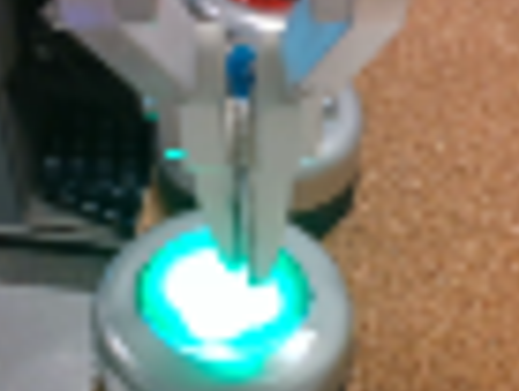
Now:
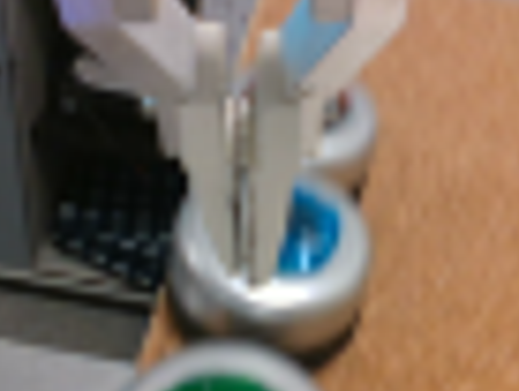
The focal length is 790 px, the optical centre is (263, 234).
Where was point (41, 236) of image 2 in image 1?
[28, 190]
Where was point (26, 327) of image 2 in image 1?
[23, 282]
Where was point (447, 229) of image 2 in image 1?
[441, 94]
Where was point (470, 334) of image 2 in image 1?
[471, 192]
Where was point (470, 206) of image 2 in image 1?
[462, 71]
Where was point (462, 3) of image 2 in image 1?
out of view
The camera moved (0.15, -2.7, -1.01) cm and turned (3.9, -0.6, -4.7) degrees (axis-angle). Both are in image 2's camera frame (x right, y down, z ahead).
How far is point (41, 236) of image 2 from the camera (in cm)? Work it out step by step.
Match in image 1: (28, 190)
Lens distortion: small
Without the rotation = (28, 190) rotated by (-3.9, 0.6, 4.7) degrees = (40, 225)
Parallax in y = 225 − 236 = -11 px
Pixels from centre = 225 − 234 = -9 px
Depth = (focal length × move down − pixels from centre × move ahead) / parallax = (790 × (-2.7) − (-9) × (-1.01)) / (-11) = (-2133 − 9.09) / (-11) = -2142.09 / (-11) = 194.7 cm
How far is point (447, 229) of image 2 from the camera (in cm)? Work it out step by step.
Match in image 1: (441, 94)
Lens distortion: small
Without the rotation = (441, 94) rotated by (-3.9, 0.6, 4.7) degrees = (457, 164)
Parallax in y = 164 − 229 = -65 px
Pixels from centre = 164 − 234 = -70 px
Depth = (focal length × move down − pixels from centre × move ahead) / parallax = (790 × (-2.7) − (-70) × (-1.01)) / (-65) = (-2133 − 70.7) / (-65) = -2203.7 / (-65) = 33.9 cm
